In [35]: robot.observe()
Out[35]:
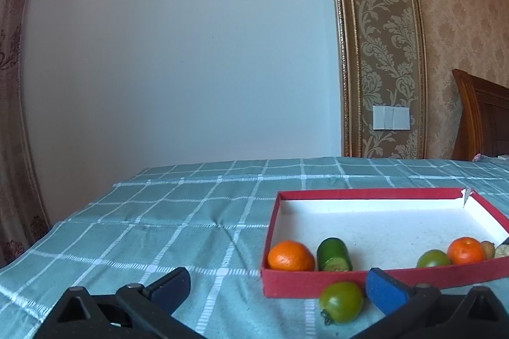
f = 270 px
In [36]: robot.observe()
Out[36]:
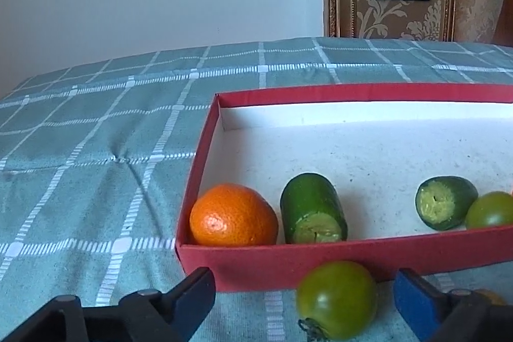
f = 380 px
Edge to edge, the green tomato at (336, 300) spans 3.4 cm.
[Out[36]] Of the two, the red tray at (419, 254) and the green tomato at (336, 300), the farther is the red tray.
